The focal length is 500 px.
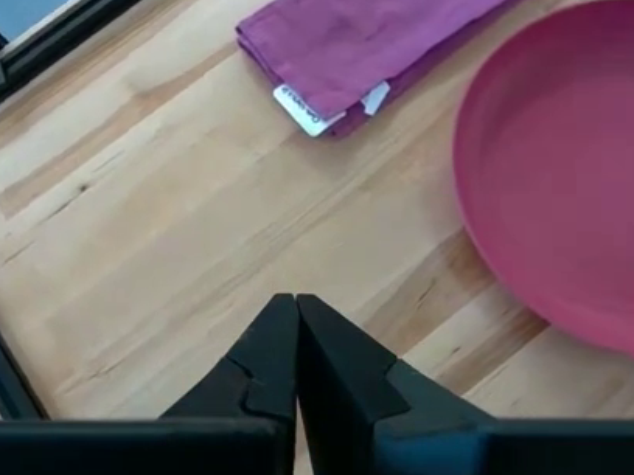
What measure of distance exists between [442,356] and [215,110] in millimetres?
255

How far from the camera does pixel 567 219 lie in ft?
1.230

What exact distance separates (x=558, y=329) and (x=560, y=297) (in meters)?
0.029

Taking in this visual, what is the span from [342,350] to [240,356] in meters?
0.016

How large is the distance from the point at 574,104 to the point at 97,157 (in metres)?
0.372

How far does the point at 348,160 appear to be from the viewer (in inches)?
15.51

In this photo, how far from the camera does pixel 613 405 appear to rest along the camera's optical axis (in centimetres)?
35.8

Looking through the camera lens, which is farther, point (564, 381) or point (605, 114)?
point (605, 114)

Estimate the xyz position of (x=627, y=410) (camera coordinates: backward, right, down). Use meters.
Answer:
(-0.357, 0.203, 0.114)

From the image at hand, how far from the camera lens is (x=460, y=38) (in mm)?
407

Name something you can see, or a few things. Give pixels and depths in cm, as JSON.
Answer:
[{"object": "plate", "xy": [627, 182], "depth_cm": 38.0}, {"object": "napkin", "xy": [393, 27], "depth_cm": 40.6}]

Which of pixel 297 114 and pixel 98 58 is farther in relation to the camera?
pixel 98 58

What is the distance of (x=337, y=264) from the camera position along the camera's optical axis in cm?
37.8

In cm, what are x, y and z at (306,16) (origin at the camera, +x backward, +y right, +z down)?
(-40.1, -0.9, -17.7)

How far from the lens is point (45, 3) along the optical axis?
142.8 centimetres

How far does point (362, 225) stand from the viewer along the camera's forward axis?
38.3 cm

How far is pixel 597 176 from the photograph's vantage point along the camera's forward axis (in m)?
0.382
